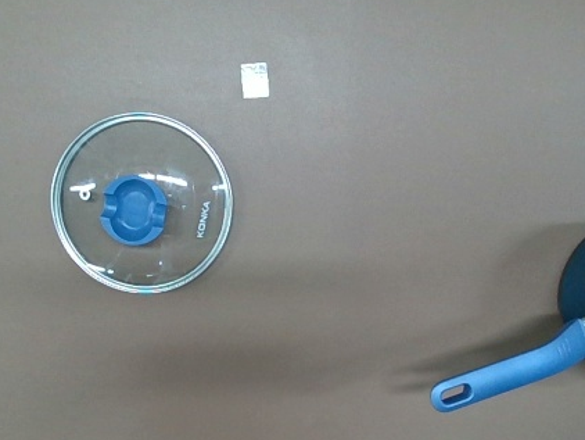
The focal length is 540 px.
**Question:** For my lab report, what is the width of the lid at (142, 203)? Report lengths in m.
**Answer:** around 0.169 m

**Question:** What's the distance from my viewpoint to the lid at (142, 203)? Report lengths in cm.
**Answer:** around 47.2 cm

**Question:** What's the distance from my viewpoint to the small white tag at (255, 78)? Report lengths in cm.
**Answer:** around 50.0 cm

